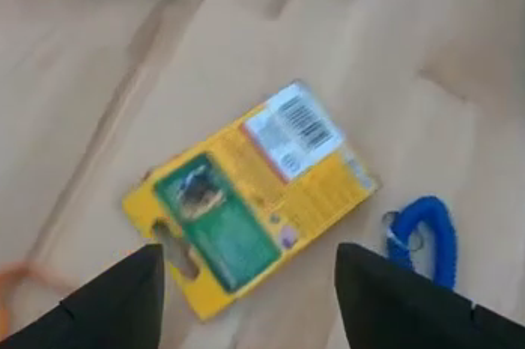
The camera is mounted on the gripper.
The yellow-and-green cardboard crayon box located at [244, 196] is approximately 7.0 centimeters in width.
